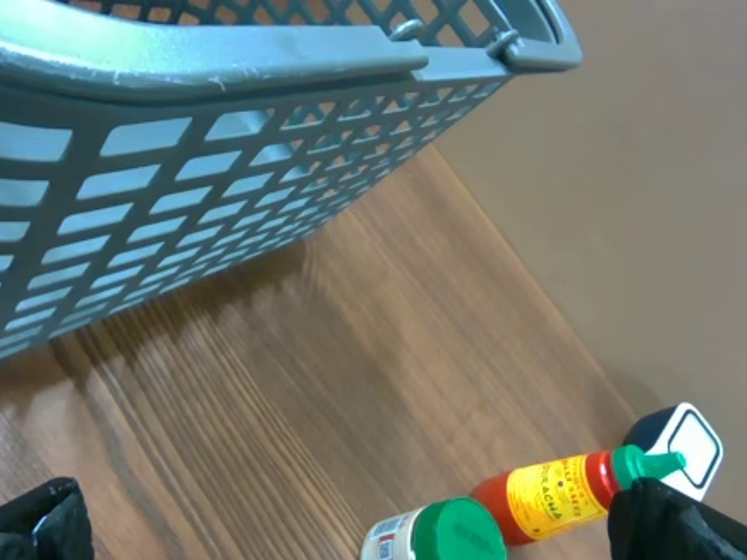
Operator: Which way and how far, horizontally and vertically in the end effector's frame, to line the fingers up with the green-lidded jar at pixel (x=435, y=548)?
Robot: 4.8 cm right, then 21.3 cm down.
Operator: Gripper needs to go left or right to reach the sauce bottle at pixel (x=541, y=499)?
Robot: Right.
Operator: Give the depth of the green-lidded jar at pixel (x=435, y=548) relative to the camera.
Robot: Roughly 34.6 cm.
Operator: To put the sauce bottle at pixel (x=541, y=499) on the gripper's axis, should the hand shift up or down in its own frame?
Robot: Down.
